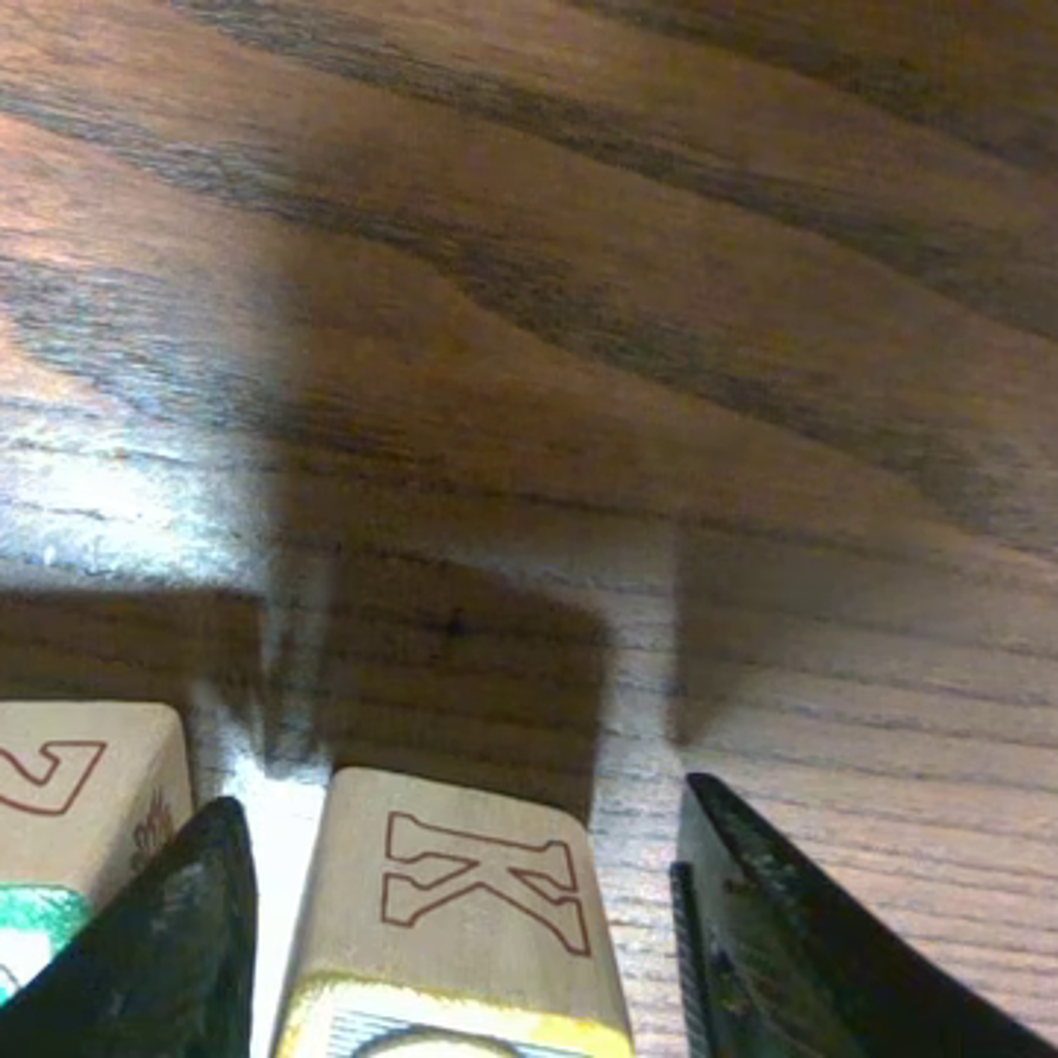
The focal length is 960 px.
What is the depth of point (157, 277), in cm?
8.9
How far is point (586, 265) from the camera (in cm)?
8.9
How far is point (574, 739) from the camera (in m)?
0.105
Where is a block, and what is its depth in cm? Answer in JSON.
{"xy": [456, 956], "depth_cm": 8.0}
